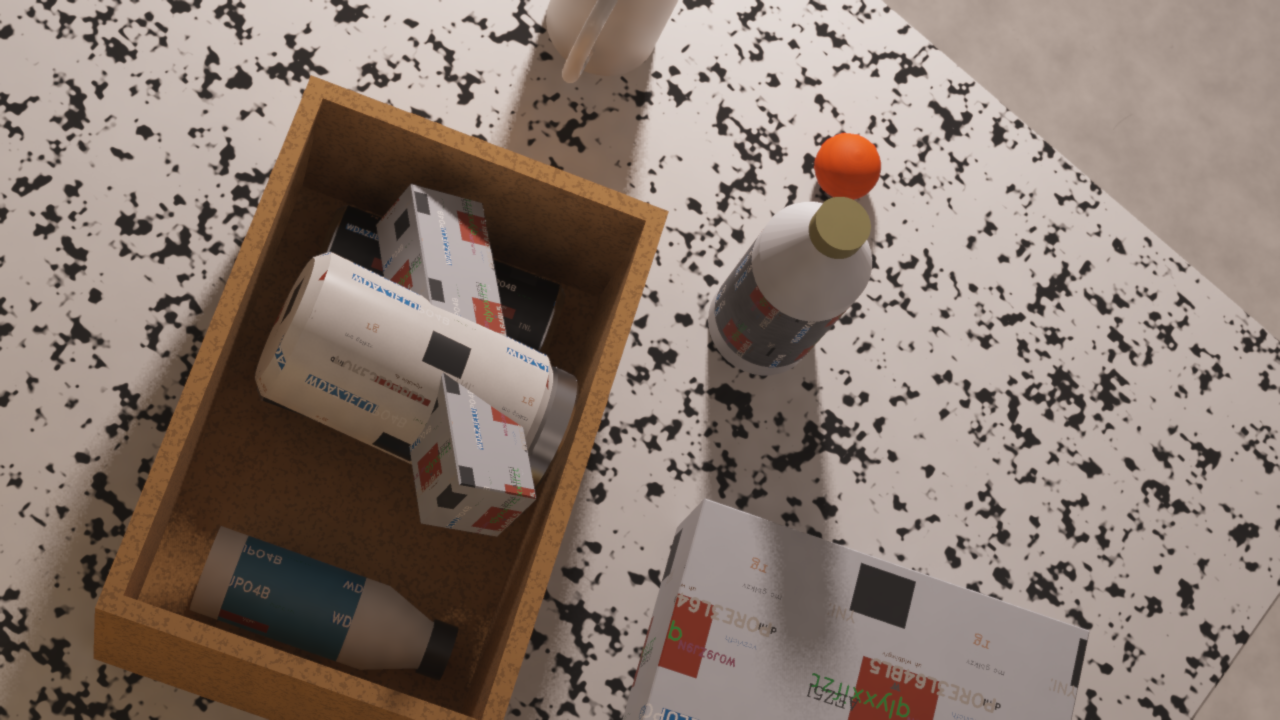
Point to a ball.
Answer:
(847, 166)

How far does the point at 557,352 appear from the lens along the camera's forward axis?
1.29 meters

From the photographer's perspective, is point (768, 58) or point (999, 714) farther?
point (768, 58)

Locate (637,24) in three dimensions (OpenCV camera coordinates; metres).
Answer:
(-0.001, -0.191, 1.301)

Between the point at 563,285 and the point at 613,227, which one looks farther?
the point at 563,285

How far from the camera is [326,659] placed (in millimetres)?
1208

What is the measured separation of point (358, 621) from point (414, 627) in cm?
3.1

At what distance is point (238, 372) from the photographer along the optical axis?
1.25 meters

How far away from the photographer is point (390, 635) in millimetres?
1177

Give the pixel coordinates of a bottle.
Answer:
[792, 285]

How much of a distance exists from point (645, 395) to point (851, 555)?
0.16 m

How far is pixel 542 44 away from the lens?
4.457ft

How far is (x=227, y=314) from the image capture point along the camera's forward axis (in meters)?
1.13

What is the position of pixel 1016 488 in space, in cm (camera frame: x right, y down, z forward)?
(22.0, 7.5, 133.6)

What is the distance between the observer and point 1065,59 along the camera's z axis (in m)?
2.42

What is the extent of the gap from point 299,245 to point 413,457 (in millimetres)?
200

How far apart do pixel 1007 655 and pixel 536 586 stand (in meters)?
0.28

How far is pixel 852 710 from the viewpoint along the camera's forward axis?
120.3cm

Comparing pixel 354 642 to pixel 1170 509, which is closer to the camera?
pixel 354 642
